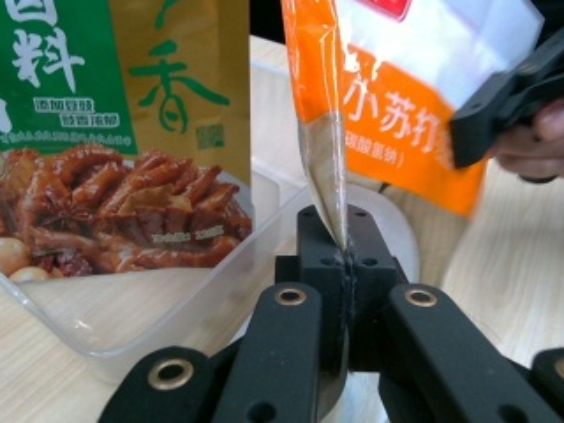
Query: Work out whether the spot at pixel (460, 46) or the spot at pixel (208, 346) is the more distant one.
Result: spot at pixel (208, 346)
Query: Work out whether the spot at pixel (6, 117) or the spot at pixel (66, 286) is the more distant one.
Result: spot at pixel (66, 286)
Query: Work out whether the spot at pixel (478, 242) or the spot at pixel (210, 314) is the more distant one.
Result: spot at pixel (478, 242)
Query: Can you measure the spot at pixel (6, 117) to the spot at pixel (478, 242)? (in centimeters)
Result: 32.7
